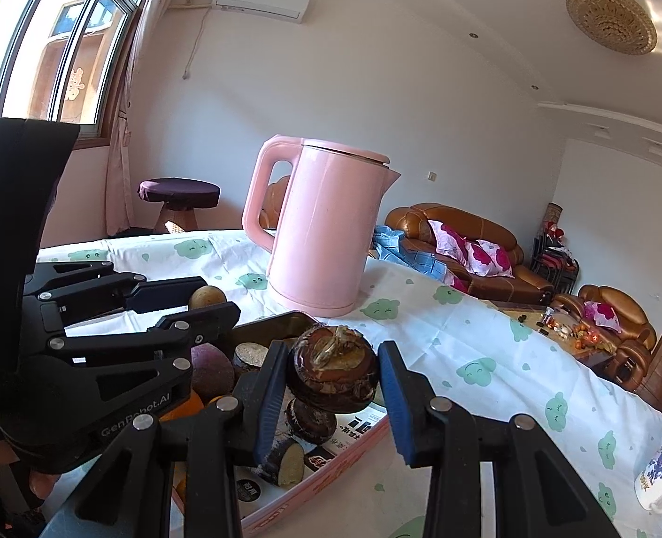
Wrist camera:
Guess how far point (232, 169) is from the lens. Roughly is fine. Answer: Depth: 221 centimeters.
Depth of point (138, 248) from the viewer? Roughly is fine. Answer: It's about 36 centimeters away.
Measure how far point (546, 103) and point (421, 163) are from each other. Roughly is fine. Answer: Approximately 240 centimeters.
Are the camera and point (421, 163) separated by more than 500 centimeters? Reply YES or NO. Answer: NO.
